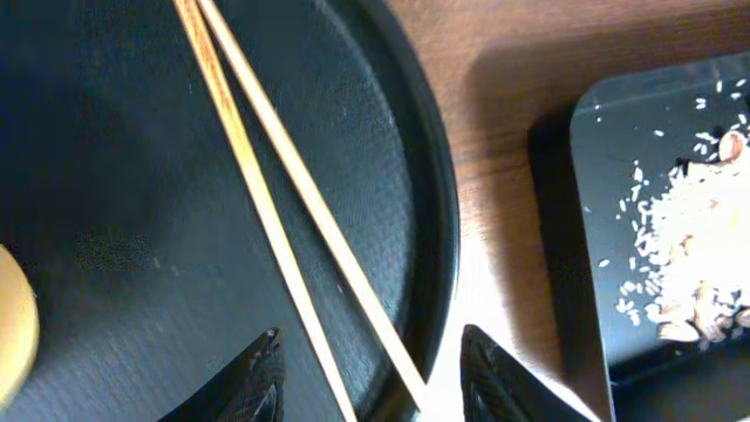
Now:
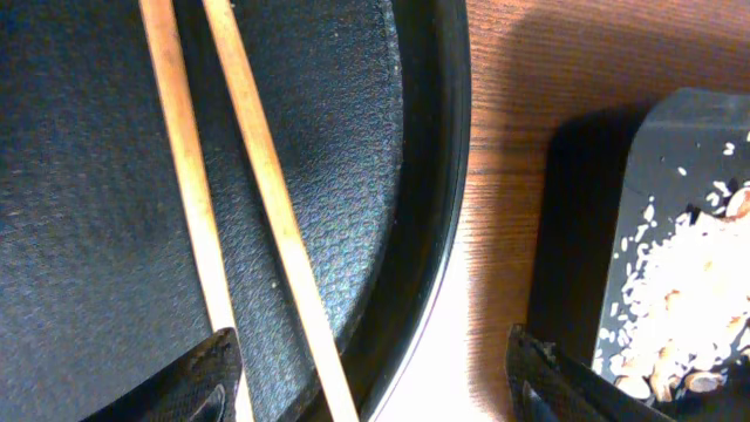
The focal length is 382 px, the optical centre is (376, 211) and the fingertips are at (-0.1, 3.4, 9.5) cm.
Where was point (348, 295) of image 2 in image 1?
[395, 287]
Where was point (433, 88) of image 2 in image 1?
[417, 127]
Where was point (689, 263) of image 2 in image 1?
[694, 208]
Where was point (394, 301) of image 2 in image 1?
[431, 287]
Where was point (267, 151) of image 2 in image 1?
[317, 197]
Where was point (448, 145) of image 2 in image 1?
[439, 164]
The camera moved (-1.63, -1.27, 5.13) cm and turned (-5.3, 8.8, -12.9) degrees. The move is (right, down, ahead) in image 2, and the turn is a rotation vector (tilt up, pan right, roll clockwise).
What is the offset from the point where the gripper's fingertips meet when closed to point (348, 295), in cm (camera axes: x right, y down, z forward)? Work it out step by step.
Same point in image 1: (395, 287)
Lens distortion: small
Without the rotation = (395, 287) rotated by (5.3, -8.8, 12.9) degrees = (323, 247)
Shift in y = 247 − 295 = -48 px
Pixels from centre = 247 − 211 = 36 px
Depth = (focal length × move down − pixels from centre × move ahead) / shift = (382 × (-1.27) − 36 × 5.13) / (-48) = (-485.14 − 184.68) / (-48) = -669.82 / (-48) = 14.0 cm
Right of the camera = (x − centre x) × depth / focal length = (348 − 376) × 14.0 / 382 = -1.0 cm
Down from the camera = (y − centre y) × depth / focal length = (295 − 211) × 14.0 / 382 = 3.1 cm
Offset = (right, down, depth) − fingertips = (-1.0, 3.1, 14.0) − (-0.1, 3.4, 9.5) = (-0.9, -0.3, 4.5) cm
Between the fingers? no
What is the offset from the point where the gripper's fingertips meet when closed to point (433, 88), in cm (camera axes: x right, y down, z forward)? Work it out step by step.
Same point in image 1: (417, 127)
Lens distortion: small
Without the rotation = (417, 127) rotated by (5.3, -8.8, 12.9) degrees = (381, 95)
Shift in x = 381 − 433 = -52 px
Pixels from centre = 381 − 376 = 5 px
Depth = (focal length × move right − pixels from centre × move ahead) / shift = (382 × (-1.63) − 5 × 5.13) / (-52) = (-622.66 − 25.65) / (-52) = -648.31 / (-52) = 12.5 cm
Right of the camera = (x − centre x) × depth / focal length = (433 − 376) × 12.5 / 382 = 1.9 cm
Down from the camera = (y − centre y) × depth / focal length = (88 − 211) × 12.5 / 382 = -4.0 cm
Offset = (right, down, depth) − fingertips = (1.9, -4.0, 12.5) − (-0.1, 3.4, 9.5) = (2.0, -7.4, 3.0) cm
Between the fingers? no
